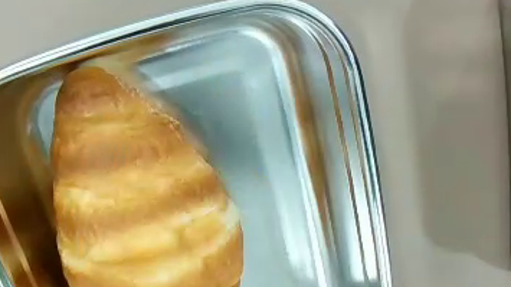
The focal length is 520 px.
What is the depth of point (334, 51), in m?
0.149
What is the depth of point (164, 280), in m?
0.176
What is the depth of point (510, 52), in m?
0.206
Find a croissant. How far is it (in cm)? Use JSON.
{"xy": [143, 227], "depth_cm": 17.3}
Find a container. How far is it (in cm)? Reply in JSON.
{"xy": [277, 183], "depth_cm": 21.7}
